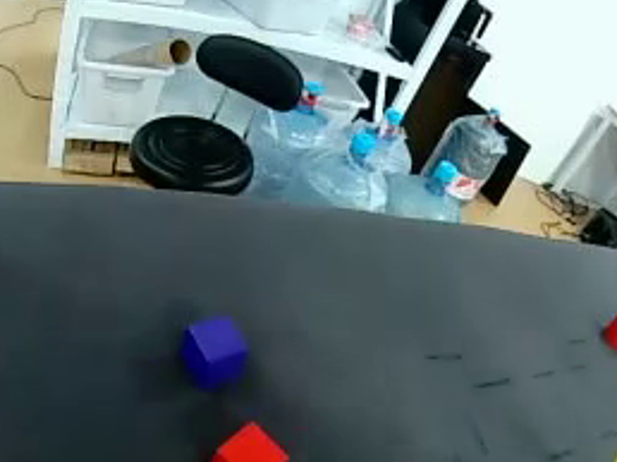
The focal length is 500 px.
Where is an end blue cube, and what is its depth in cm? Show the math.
Pixel: (216, 350)
Opposite edges: (200, 321), (230, 381)
Size in the image = sqrt((230 - 200)^2 + (381 - 321)^2) = 67 px
Actual size ≈ 4.3 cm
Depth = focal length * actual size / size in the image = 500 * 4.3 / 67 = 32.1 cm
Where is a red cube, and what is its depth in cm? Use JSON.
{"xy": [247, 460], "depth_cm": 26.1}
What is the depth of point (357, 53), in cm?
145.8
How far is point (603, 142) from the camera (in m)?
2.70
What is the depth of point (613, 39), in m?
2.15
